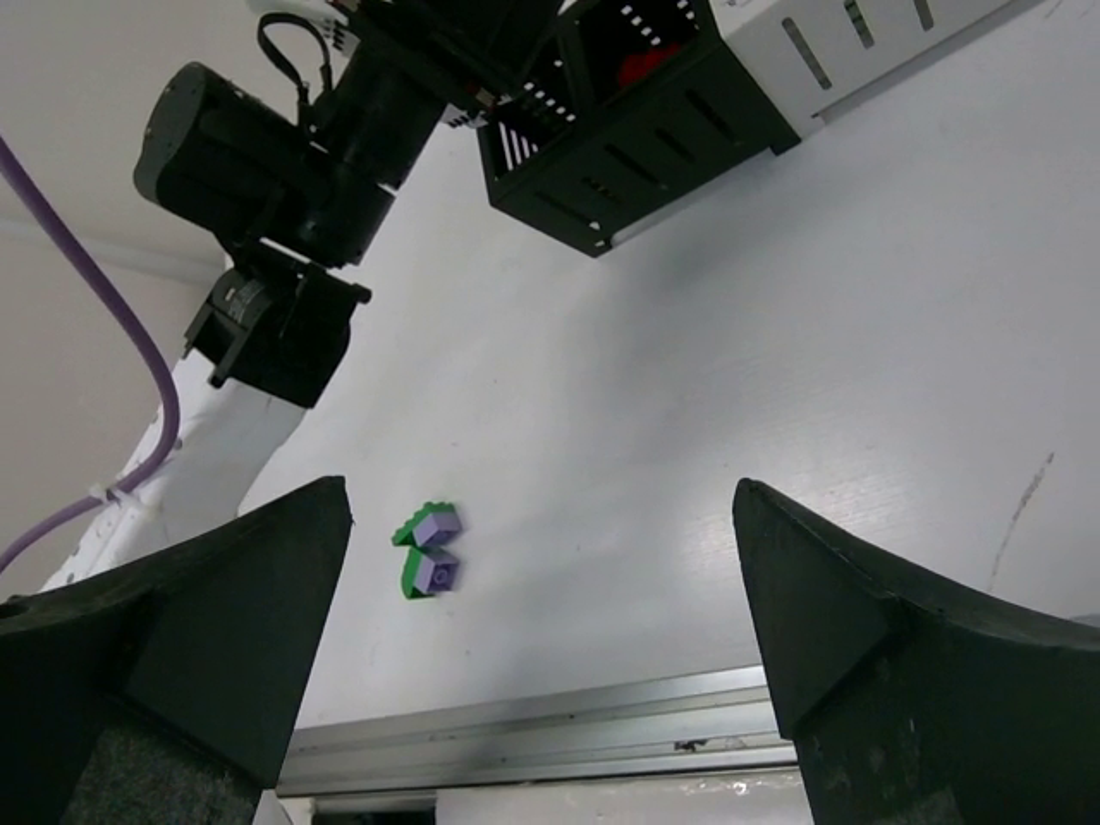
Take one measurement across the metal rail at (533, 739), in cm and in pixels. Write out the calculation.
Real span ~ 6.6 cm
Edge pixels: (531, 699), (537, 781)
Span in pixels = sqrt((537 - 531)**2 + (781 - 699)**2) = 82 px
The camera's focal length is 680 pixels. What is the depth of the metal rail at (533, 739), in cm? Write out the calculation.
Depth = focal length * real span / span in pixels = 680 * 6.6 / 82 = 54.7 cm
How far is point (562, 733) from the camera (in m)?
0.551
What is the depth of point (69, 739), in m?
0.067
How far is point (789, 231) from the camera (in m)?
0.477
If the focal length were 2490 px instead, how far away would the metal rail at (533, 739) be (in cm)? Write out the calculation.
Depth = focal length * real span / span in pixels = 2490 * 6.6 / 82 = 200.4 cm
